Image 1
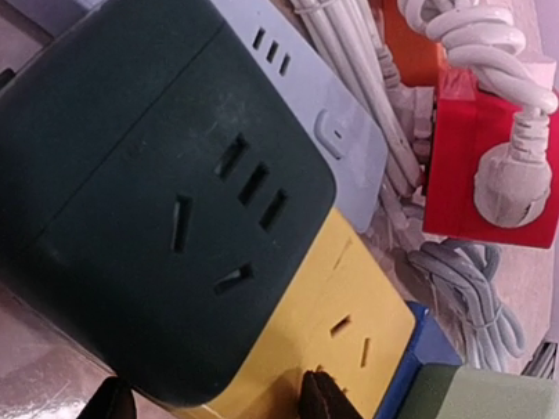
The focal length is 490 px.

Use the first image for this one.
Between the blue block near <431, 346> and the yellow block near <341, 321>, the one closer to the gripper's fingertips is the yellow block.
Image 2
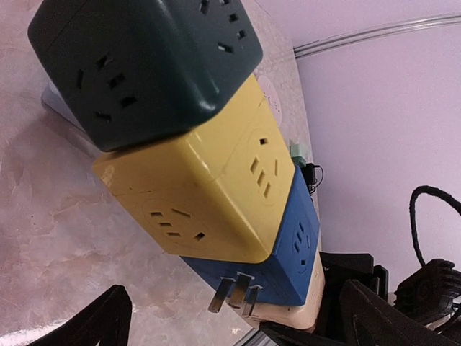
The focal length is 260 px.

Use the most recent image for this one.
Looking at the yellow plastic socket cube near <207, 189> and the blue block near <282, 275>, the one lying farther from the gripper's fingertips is the yellow plastic socket cube.
